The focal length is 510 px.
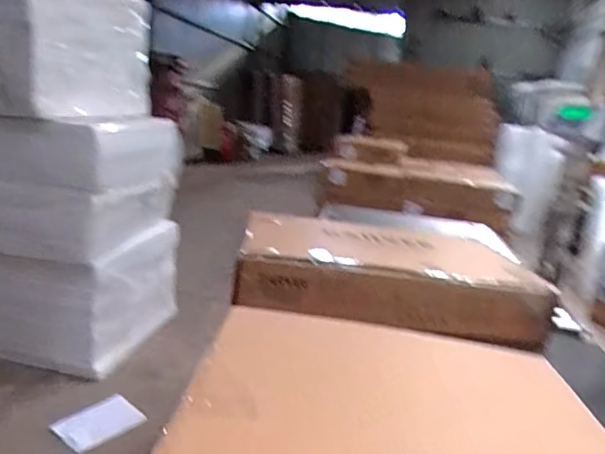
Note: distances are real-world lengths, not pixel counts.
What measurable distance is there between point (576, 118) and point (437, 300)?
1258 millimetres

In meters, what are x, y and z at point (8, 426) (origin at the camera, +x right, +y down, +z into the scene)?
(-1.120, 0.758, 1.953)

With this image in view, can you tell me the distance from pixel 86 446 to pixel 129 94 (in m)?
1.56

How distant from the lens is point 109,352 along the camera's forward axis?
2.42 m

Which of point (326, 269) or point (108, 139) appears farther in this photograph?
point (108, 139)

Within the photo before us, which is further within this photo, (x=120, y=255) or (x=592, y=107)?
(x=120, y=255)

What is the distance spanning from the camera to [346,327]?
3.193ft

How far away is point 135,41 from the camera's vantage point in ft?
8.46

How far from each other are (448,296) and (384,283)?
167 mm

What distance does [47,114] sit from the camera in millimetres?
1964

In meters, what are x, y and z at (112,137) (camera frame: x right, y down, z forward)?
(-0.918, -0.433, 2.478)

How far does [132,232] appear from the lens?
100.38 inches

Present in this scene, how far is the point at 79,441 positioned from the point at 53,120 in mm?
1220

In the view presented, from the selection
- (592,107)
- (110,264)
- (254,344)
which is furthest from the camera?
(110,264)

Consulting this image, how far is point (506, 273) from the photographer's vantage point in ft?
5.12

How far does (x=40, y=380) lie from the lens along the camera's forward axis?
7.745 feet

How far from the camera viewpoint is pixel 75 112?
2103mm

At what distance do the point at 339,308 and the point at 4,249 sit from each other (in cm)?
162.6

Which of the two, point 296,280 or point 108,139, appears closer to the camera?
point 296,280

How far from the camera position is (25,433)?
1.94m

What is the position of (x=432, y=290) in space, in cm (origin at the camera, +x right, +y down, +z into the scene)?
(34.4, 16.7, 136.0)

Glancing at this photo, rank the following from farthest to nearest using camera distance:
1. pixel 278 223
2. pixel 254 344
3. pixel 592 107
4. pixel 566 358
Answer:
pixel 592 107 > pixel 278 223 > pixel 566 358 > pixel 254 344

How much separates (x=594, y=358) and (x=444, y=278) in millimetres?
511
